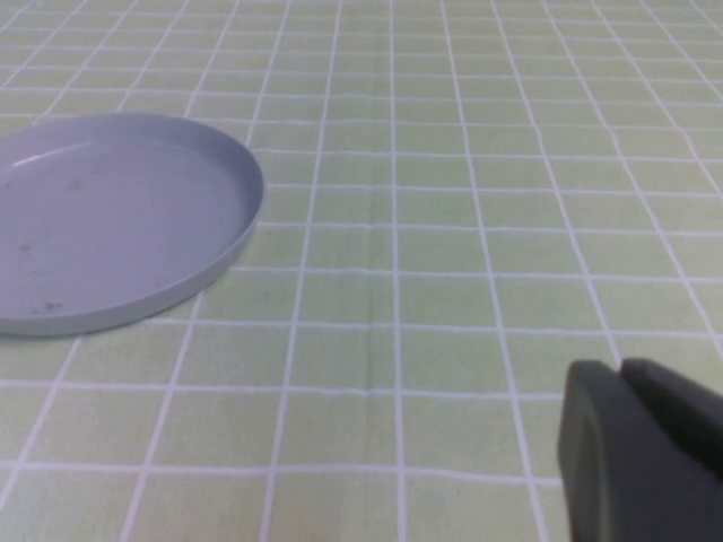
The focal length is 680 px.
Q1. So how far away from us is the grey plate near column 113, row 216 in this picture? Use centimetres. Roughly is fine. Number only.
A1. 42

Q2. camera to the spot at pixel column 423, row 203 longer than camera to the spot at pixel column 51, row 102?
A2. No

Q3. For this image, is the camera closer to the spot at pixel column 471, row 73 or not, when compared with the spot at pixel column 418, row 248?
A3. No

